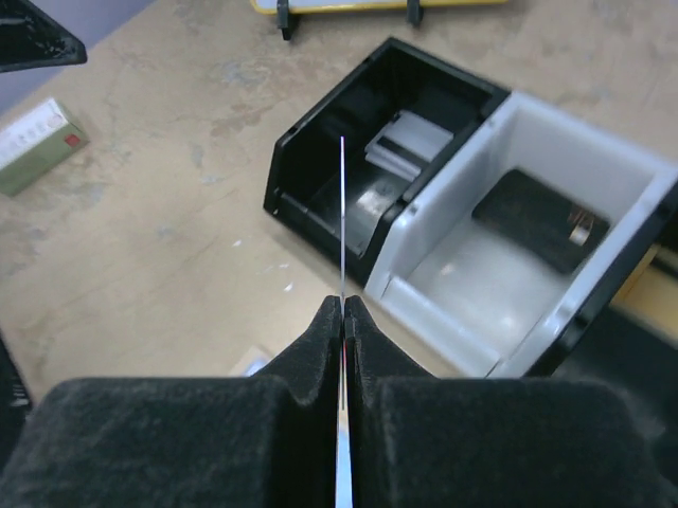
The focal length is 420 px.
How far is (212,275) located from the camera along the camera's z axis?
0.381 metres

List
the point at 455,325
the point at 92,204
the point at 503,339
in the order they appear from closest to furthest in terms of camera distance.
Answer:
the point at 455,325 → the point at 503,339 → the point at 92,204

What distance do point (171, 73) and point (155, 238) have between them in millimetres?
234

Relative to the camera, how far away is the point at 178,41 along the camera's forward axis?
0.533 m

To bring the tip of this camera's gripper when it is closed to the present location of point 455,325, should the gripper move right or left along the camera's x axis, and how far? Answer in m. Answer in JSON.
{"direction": "right", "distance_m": 0.074}

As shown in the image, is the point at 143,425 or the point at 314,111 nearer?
the point at 143,425

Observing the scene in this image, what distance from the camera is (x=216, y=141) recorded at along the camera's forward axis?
44.8cm

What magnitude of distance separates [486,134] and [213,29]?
16.38 inches

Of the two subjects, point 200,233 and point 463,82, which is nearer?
point 463,82

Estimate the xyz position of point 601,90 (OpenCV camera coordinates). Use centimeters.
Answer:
(23.8, -15.8, 38.3)

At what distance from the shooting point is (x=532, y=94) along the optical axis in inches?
15.58

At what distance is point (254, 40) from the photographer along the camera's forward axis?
50.5 centimetres

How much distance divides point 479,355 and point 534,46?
33.5 centimetres

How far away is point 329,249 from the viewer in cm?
33.0

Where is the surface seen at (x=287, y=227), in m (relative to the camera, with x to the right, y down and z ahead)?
(-0.049, -0.027, 0.350)

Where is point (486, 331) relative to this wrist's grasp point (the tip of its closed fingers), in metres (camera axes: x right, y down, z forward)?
(0.107, 0.039, 0.163)

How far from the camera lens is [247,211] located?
0.403 m

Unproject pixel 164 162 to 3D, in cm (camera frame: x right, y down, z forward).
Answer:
(-19.7, -10.6, 45.0)

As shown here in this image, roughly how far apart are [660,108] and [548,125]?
160 mm

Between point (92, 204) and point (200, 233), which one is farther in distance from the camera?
point (92, 204)

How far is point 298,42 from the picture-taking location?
1.600 feet

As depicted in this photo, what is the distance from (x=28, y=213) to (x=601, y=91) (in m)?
0.607

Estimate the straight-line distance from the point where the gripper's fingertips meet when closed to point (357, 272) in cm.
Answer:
16.4

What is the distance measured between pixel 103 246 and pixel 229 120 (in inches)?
7.38

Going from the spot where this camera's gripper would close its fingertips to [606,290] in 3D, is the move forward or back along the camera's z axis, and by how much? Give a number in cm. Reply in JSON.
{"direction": "forward", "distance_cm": 8.5}

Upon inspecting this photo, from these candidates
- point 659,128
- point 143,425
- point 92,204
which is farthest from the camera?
point 92,204

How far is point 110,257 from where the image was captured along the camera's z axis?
1.351 ft
